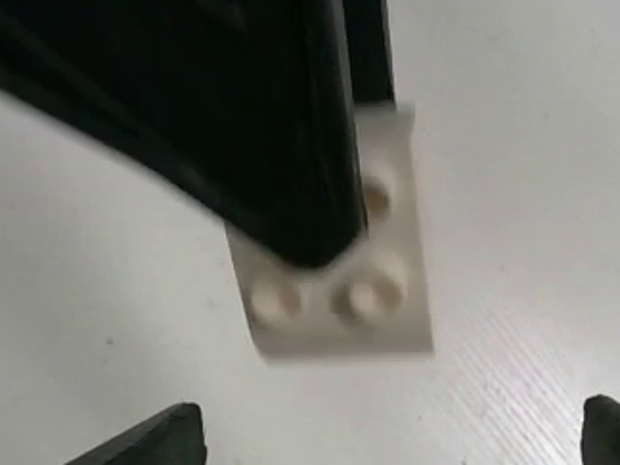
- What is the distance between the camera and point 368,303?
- Estimated at 12.4 centimeters.
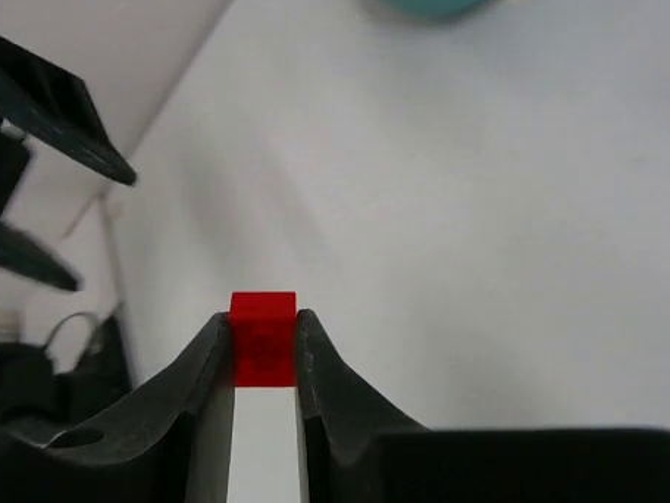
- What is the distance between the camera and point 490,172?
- Estimated at 35.9 centimeters.
